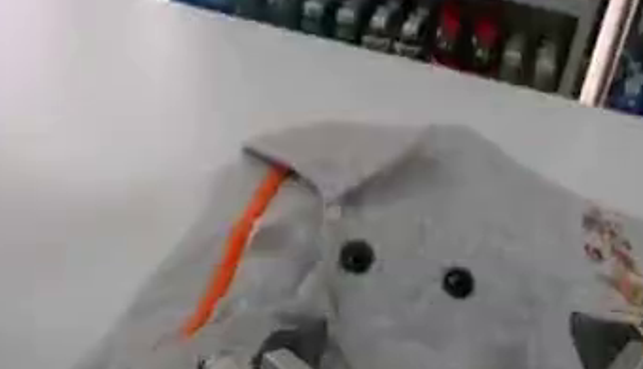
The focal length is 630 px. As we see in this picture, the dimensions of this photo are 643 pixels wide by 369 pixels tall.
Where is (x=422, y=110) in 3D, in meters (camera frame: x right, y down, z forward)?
(0.075, -0.054, 0.455)

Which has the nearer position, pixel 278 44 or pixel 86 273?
pixel 86 273

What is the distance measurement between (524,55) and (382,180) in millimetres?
1087

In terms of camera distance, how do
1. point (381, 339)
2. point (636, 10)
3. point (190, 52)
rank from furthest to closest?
1. point (636, 10)
2. point (190, 52)
3. point (381, 339)

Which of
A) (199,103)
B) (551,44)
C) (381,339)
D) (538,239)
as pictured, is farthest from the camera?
(551,44)

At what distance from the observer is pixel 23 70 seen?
440mm

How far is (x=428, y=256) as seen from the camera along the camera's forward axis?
10.74 inches

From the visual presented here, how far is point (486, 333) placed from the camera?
0.803 ft

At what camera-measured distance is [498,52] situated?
1.278 metres

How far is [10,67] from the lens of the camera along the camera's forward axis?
1.447 feet

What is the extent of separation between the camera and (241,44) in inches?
20.48

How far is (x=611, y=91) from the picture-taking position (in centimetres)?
118.0

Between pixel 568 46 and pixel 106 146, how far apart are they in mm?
1208

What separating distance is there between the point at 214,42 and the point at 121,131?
0.509 feet

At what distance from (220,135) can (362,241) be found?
0.152 metres

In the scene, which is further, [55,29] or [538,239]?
[55,29]

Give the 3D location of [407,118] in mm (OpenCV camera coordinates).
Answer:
(62, -47, 443)

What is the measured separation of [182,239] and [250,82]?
0.185 m

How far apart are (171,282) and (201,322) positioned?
0.033 m

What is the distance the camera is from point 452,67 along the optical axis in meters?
1.272

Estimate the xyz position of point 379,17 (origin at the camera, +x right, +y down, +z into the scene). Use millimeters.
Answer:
(124, -347, 1320)

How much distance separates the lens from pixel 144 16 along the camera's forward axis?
1.786ft

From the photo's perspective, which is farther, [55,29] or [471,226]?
[55,29]
